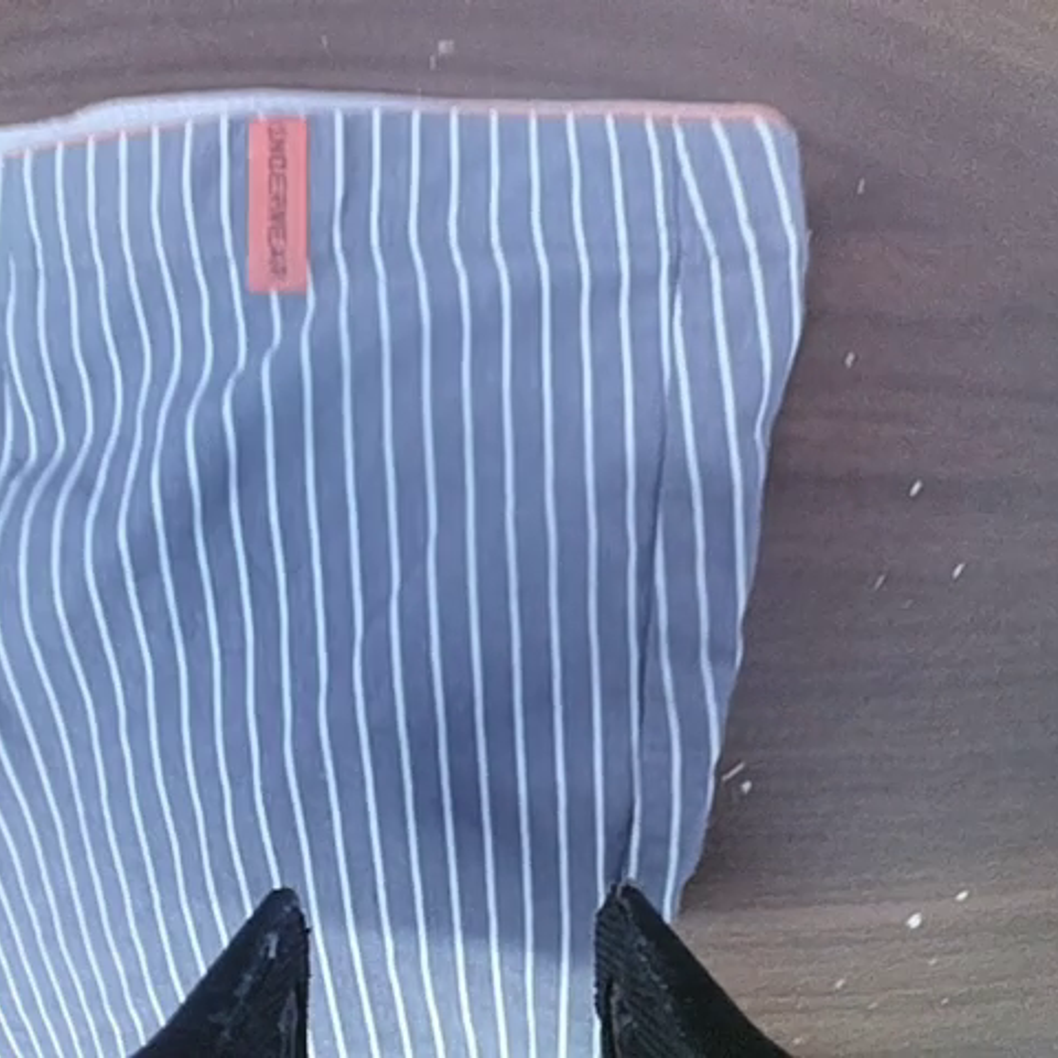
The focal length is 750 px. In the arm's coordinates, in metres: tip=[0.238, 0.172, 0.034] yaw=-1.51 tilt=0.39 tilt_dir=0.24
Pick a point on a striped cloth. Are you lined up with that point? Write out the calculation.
Striped cloth: pixel (162, 594)
Spot straight below the gripper: (461, 843)
Error right in the picture ≈ -0.050 m
Error up in the picture ≈ 0.043 m
Picture right, in the arm's axes = (cos(yaw), sin(yaw)) = (cos(-1.51), sin(-1.51)) = (0.061, -0.998)
Picture up, in the arm's axes = (-sin(yaw), cos(yaw)) = (0.998, 0.061)
Move = error right × picture right + error up × picture up = -0.050 × (0.061, -0.998) + 0.043 × (0.998, 0.061) = (0.040, 0.053) m
New position = tip + move = (0.238, 0.172) + (0.040, 0.053) = (0.278, 0.225) m
Length of the move = √(0.040² + 0.053²) = 0.066 m
Lined up (within 0.02 m)? 0.066 ≥ 0.02, so no
